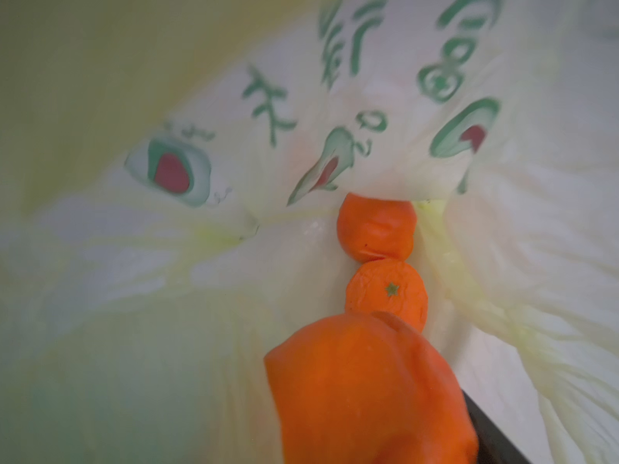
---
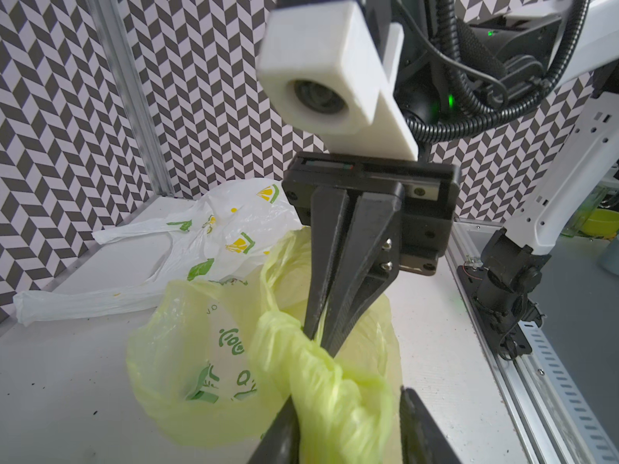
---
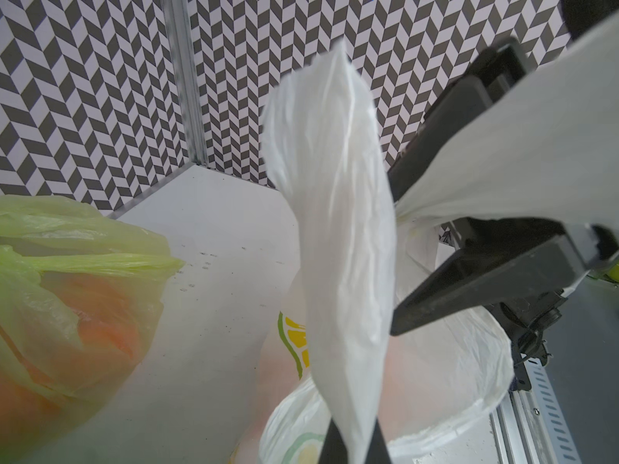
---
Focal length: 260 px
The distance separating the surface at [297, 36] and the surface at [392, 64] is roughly 8 in.
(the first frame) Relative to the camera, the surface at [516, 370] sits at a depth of 7 in.
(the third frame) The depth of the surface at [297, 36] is 21 in.
